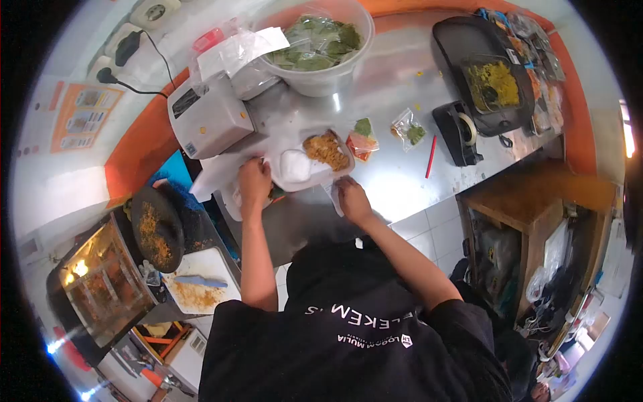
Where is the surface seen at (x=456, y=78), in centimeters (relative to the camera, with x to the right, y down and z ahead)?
(44.3, -42.6, 50.7)

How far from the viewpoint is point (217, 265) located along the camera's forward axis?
2.117ft

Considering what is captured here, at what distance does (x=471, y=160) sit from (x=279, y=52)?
60.9cm

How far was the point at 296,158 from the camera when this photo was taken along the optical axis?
0.505 meters

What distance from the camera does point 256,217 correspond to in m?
0.412

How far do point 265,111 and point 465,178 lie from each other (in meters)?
0.750

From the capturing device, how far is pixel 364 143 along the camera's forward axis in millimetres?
561

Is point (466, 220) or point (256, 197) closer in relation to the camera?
point (256, 197)

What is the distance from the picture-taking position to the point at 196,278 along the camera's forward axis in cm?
67.4

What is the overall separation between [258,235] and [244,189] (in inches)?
4.14

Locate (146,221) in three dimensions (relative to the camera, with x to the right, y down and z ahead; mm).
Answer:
(-748, 80, 591)

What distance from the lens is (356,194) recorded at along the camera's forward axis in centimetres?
51.3

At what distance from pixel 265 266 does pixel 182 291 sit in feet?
2.230

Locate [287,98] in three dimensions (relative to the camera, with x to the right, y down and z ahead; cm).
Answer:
(-14.5, -37.3, 66.4)

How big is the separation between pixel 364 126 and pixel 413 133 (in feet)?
0.485

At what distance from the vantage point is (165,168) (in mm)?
604

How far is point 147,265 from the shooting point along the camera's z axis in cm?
57.2

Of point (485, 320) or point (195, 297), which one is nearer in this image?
point (485, 320)

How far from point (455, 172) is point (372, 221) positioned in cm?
35.2

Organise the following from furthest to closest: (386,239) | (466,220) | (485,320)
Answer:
(466,220) → (386,239) → (485,320)

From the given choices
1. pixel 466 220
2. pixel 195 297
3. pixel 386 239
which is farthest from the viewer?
pixel 466 220

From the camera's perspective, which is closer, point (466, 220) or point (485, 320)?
point (485, 320)

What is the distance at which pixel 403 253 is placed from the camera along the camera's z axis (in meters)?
0.414
